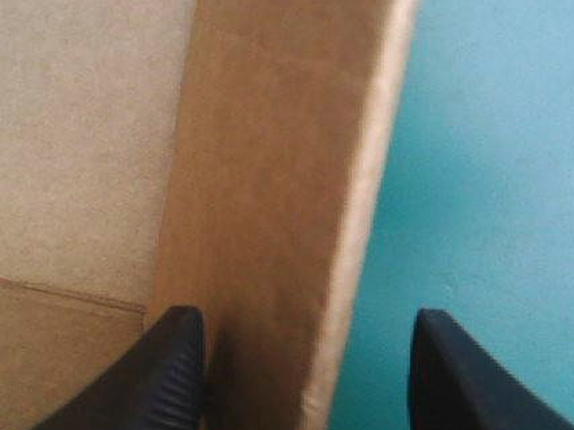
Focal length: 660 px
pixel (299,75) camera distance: 10 cm
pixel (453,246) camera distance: 19 cm
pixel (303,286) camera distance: 10 cm
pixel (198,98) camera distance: 16 cm
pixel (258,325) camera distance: 11 cm
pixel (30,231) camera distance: 19 cm
